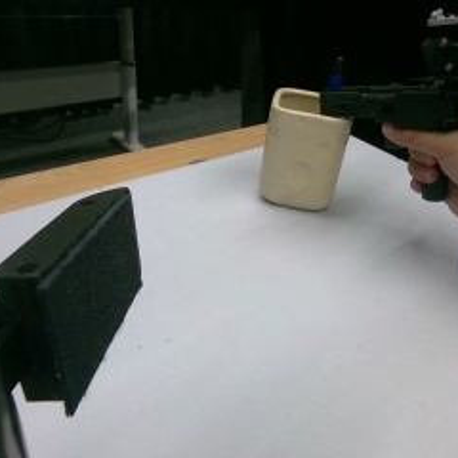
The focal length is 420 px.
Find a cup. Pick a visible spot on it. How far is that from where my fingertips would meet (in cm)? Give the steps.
Where the fingertips would meet: at (291, 211), depth: about 10.8 cm
Cup: at (308, 136), depth: about 40.0 cm
Ahead = object depth - fingertip depth = 40.0 - 10.8 = 29.2 cm
Right of the fingertips: about 2.9 cm
Down from the fingertips: about -8.5 cm
Straight-line distance = sqrt(ahead^2 + right^2 + down^2) = sqrt(29.2^2 + 2.9^2 + (-8.5)^2) = 30.5 cm
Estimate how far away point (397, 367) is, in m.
0.293
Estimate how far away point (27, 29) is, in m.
1.756
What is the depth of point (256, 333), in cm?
30.5
